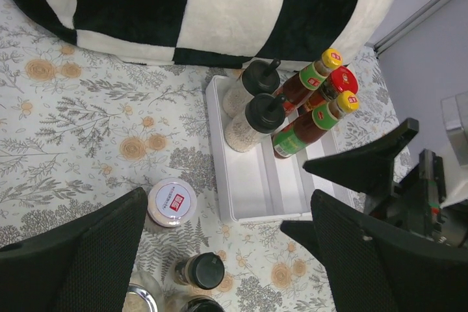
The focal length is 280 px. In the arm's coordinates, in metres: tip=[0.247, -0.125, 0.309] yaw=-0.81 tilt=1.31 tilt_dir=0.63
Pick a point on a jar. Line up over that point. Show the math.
Jar: at (172, 195)
Spot straight below the gripper: (143, 247)
Error right in the image ~ 0.014 m
Error up in the image ~ 0.054 m
Image right, in the arm's axes = (cos(yaw), sin(yaw)) = (cos(-0.81), sin(-0.81)) = (0.689, -0.724)
Image up, in the arm's axes = (-sin(yaw), cos(yaw)) = (0.724, 0.689)
Move = error right * image right + error up * image up = 0.014 * (0.689, -0.724) + 0.054 * (0.724, 0.689) = (0.049, 0.027) m
Goal = tip + move = (0.247, -0.125) + (0.049, 0.027) = (0.296, -0.098) m
Distance to move = sqrt(0.049**2 + 0.027**2) = 0.056 m
Already lined up (within 0.02 m)? 0.056 >= 0.02, so no
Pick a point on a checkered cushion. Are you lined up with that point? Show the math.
Checkered cushion: at (210, 32)
Spot straight below the gripper: (143, 247)
Error right in the image ~ 0.047 m
Error up in the image ~ 0.324 m
Image right, in the arm's axes = (cos(yaw), sin(yaw)) = (cos(-0.81), sin(-0.81)) = (0.689, -0.724)
Image up, in the arm's axes = (-sin(yaw), cos(yaw)) = (0.724, 0.689)
Move = error right * image right + error up * image up = 0.047 * (0.689, -0.724) + 0.324 * (0.724, 0.689) = (0.267, 0.189) m
Goal = tip + move = (0.247, -0.125) + (0.267, 0.189) = (0.514, 0.064) m
Distance to move = sqrt(0.267**2 + 0.189**2) = 0.327 m
Lined up (within 0.02 m)? 0.327 >= 0.02, so no
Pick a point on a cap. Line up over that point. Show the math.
Cap: at (266, 115)
Spot straight below the gripper: (143, 247)
Error right in the image ~ 0.144 m
Error up in the image ~ 0.193 m
Image right, in the arm's axes = (cos(yaw), sin(yaw)) = (cos(-0.81), sin(-0.81)) = (0.689, -0.724)
Image up, in the arm's axes = (-sin(yaw), cos(yaw)) = (0.724, 0.689)
Move = error right * image right + error up * image up = 0.144 * (0.689, -0.724) + 0.193 * (0.724, 0.689) = (0.239, 0.029) m
Goal = tip + move = (0.247, -0.125) + (0.239, 0.029) = (0.486, -0.096) m
Distance to move = sqrt(0.239**2 + 0.029**2) = 0.241 m
Already lined up (within 0.02 m)? 0.241 >= 0.02, so no
